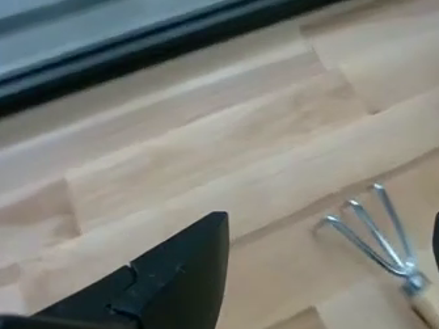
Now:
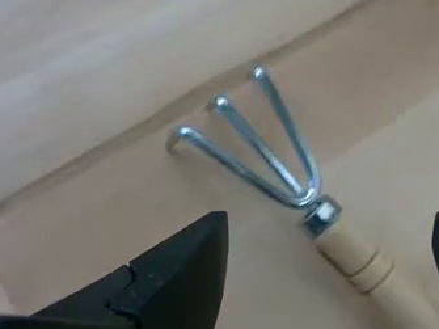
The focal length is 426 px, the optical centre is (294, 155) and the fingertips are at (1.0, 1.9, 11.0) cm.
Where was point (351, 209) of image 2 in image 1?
[436, 283]
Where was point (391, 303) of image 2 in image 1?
out of view
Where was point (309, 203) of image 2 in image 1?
[408, 274]
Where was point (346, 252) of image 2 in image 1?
[431, 312]
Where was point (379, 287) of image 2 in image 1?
out of view
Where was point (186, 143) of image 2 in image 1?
[327, 227]
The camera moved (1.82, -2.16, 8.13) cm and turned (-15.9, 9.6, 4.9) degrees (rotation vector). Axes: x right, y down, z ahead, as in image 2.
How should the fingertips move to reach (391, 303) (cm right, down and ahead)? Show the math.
Same point in image 1: out of view, so can't triangulate
Depth by eye ≈ 14.7 cm
Right of the camera = (x - centre x) * depth / focal length = (391 - 294) * 14.7 / 426 = 3.3 cm
Down from the camera = (y - centre y) * depth / focal length = (303 - 155) * 14.7 / 426 = 5.1 cm
Offset = (right, down, depth) - fingertips = (3.3, 5.1, 14.7) - (1.0, 1.9, 11.0) = (2.3, 3.2, 3.7) cm
Between the fingers? no
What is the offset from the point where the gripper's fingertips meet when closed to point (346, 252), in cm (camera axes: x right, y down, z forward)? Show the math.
Same point in image 1: (431, 312)
Lens distortion: small
Without the rotation = (431, 312) rotated by (15.9, -9.6, -4.9) degrees = (357, 176)
Disparity in y = 176 - 252 = -76 px
Pixels from centre = 176 - 155 = 21 px
Depth = (focal length * move down - pixels from centre * move ahead) / disparity = (426 * (-2.16) - 21 * 8.13) / (-76) = (-920.16 - 170.73) / (-76) = -1090.89 / (-76) = 14.4 cm
Right of the camera = (x - centre x) * depth / focal length = (346 - 294) * 14.4 / 426 = 1.8 cm
Down from the camera = (y - centre y) * depth / focal length = (252 - 155) * 14.4 / 426 = 3.3 cm
Offset = (right, down, depth) - fingertips = (1.8, 3.3, 14.4) - (1.0, 1.9, 11.0) = (0.8, 1.4, 3.4) cm
Between the fingers? no
